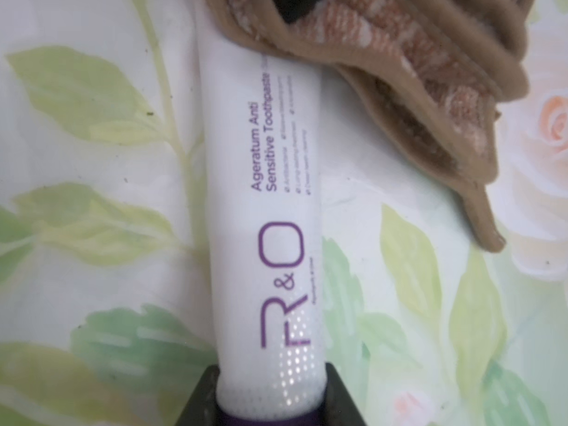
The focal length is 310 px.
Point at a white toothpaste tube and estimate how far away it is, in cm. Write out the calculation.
Pixel: (258, 91)
Edge pixels: (210, 250), (321, 244)
Apparent size = √((321 - 210)² + (250 - 244)²) = 111 px
Actual size ≈ 3.3 cm
Distance from the camera = focal length × actual size / apparent size = 310 × 3.3 / 111 = 9.2 cm
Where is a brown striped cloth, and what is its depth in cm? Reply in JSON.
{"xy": [419, 30], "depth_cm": 9.2}
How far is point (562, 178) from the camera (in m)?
0.139
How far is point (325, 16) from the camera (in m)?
0.092
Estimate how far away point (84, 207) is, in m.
0.095
